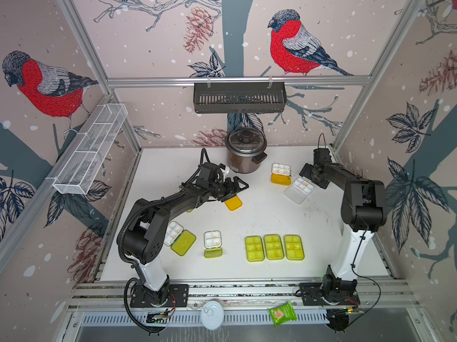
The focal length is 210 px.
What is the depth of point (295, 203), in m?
0.99
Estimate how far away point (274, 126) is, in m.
1.18
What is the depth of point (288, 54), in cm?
89.2
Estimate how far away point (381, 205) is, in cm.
55.6
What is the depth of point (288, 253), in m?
0.84
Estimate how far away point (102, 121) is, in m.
0.90
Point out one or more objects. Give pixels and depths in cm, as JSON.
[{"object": "large green pillbox front", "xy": [273, 247], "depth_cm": 85.2}, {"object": "green pillbox", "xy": [254, 244], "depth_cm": 85.4}, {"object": "green pillbox", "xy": [293, 246], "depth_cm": 85.6}, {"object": "white round lid", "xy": [212, 314], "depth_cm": 66.8}, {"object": "small green pillbox front", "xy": [212, 239], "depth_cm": 87.6}, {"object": "green pillbox", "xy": [180, 240], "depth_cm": 87.8}]
